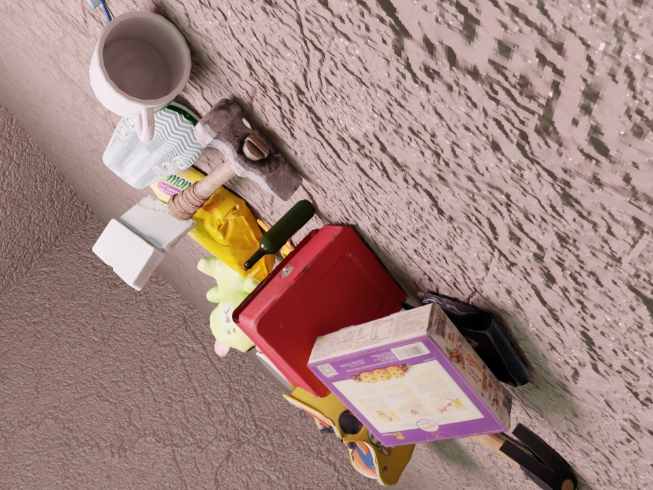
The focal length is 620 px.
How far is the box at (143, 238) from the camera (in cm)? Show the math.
Edge pixels: (166, 206), (113, 270)
Real size ≈ 13.0 cm
Size in the image = √((166 − 113)² + (270 − 206)²) = 83 px
Depth = focal length × real size ÷ size in the image = 620 × 13.0 ÷ 83 = 97.1 cm
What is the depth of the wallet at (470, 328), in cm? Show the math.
Edge pixels: (431, 292), (526, 384)
Real size ≈ 13.0 cm
Size in the image = √((526 − 431)² + (384 − 292)²) = 132 px
Depth = focal length × real size ÷ size in the image = 620 × 13.0 ÷ 132 = 61.1 cm
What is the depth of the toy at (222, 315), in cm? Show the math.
Edge pixels: (206, 257), (226, 355)
Real size ≈ 18.8 cm
Size in the image = √((226 − 206)² + (355 − 257)²) = 100 px
Depth = focal length × real size ÷ size in the image = 620 × 18.8 ÷ 100 = 116.6 cm
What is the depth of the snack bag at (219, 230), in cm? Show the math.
Edge pixels: (159, 181), (272, 271)
Real size ≈ 23.2 cm
Size in the image = √((272 − 159)² + (271 − 181)²) = 144 px
Depth = focal length × real size ÷ size in the image = 620 × 23.2 ÷ 144 = 99.9 cm
